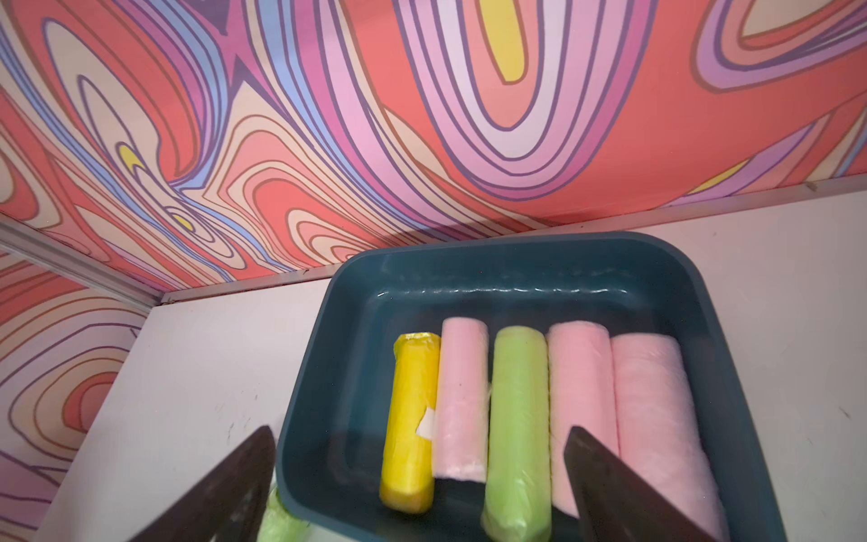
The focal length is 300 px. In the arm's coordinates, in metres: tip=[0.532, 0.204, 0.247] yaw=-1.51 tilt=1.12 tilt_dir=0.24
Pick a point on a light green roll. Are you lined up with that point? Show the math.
Light green roll: pixel (516, 516)
Where the gripper would land if lowered straight down: (497, 481)
Gap right in the picture: about 0.011 m
Gap up in the picture: about -0.021 m
Picture right, in the arm's axes = (cos(yaw), sin(yaw)) = (cos(-1.51), sin(-1.51)) = (0.061, -0.998)
Picture up, in the arm's axes = (-sin(yaw), cos(yaw)) = (0.998, 0.061)
Move = gap right * picture right + gap up * picture up = 0.011 * (0.061, -0.998) + (-0.021) * (0.998, 0.061) = (-0.020, -0.012) m
Goal = tip + move = (0.532, 0.204) + (-0.020, -0.012) = (0.512, 0.192) m
Length of the move = sqrt((-0.020)^2 + (-0.012)^2) = 0.023 m
Lined up (within 0.02 m)? 0.023 >= 0.02, so no
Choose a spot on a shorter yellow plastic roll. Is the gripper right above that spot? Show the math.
Shorter yellow plastic roll: pixel (407, 469)
Where the gripper would land if lowered straight down: (497, 481)
Gap right in the picture: about -0.078 m
Gap up in the picture: about 0.009 m
Picture right, in the arm's axes = (cos(yaw), sin(yaw)) = (cos(-1.51), sin(-1.51)) = (0.061, -0.998)
Picture up, in the arm's axes = (-sin(yaw), cos(yaw)) = (0.998, 0.061)
Move = gap right * picture right + gap up * picture up = -0.078 * (0.061, -0.998) + 0.009 * (0.998, 0.061) = (0.004, 0.078) m
Goal = tip + move = (0.532, 0.204) + (0.004, 0.078) = (0.536, 0.282) m
Length of the move = sqrt(0.004^2 + 0.078^2) = 0.078 m
Lined up (within 0.02 m)? 0.078 >= 0.02, so no
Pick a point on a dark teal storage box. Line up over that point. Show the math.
Dark teal storage box: pixel (624, 281)
Where the gripper would land if lowered straight down: (497, 481)
Gap right in the picture: about 0.144 m
Gap up in the picture: about 0.156 m
Picture right, in the arm's axes = (cos(yaw), sin(yaw)) = (cos(-1.51), sin(-1.51)) = (0.061, -0.998)
Picture up, in the arm's axes = (-sin(yaw), cos(yaw)) = (0.998, 0.061)
Move = gap right * picture right + gap up * picture up = 0.144 * (0.061, -0.998) + 0.156 * (0.998, 0.061) = (0.164, -0.134) m
Goal = tip + move = (0.532, 0.204) + (0.164, -0.134) = (0.696, 0.070) m
Length of the move = sqrt(0.164^2 + (-0.134)^2) = 0.212 m
Already lined up (within 0.02 m)? 0.212 >= 0.02, so no
